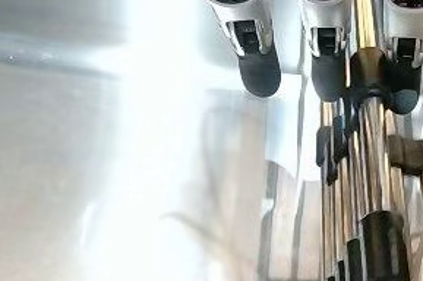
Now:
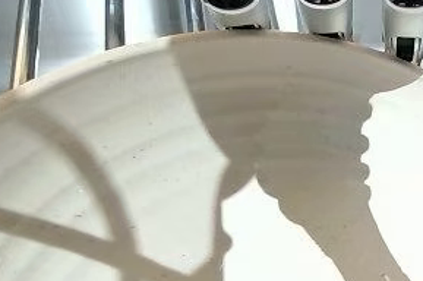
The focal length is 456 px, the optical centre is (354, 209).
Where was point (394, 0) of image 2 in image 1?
on the gripper
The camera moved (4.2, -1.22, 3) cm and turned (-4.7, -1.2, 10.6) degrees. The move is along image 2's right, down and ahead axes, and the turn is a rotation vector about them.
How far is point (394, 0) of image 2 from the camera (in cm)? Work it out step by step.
Match in image 1: it moves with the camera, so can't triangulate
Depth by eye: about 14.0 cm
